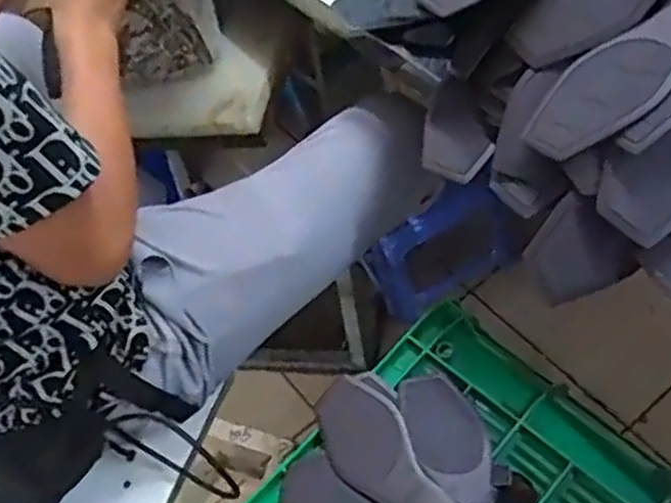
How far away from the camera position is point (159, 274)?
724 millimetres

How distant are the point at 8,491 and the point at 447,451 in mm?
393

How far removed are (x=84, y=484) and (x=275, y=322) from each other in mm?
253

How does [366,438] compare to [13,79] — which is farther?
[366,438]

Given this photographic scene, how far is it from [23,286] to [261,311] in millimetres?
228

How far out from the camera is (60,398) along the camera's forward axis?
67.6 centimetres

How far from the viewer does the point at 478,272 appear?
1.47 m

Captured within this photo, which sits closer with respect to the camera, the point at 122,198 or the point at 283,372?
the point at 122,198

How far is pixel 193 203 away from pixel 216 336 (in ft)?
0.44

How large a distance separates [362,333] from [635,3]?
90.9cm

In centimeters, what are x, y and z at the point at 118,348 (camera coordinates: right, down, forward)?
(-19.5, 8.8, 69.5)

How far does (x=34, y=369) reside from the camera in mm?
655

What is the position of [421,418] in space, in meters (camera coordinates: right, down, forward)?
(0.084, 0.162, 0.717)

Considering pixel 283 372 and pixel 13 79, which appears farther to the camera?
pixel 283 372

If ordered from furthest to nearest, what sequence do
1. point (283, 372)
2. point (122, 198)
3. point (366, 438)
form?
point (283, 372) → point (366, 438) → point (122, 198)

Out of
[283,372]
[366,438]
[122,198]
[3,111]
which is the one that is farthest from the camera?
[283,372]

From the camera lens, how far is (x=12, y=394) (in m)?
0.66

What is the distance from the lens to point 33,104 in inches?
20.69

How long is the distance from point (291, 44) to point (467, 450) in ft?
2.14

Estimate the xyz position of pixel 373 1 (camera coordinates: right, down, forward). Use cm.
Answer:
(3.8, -23.9, 72.1)

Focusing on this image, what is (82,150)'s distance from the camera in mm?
558

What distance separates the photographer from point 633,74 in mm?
518

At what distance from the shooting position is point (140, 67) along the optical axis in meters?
0.94
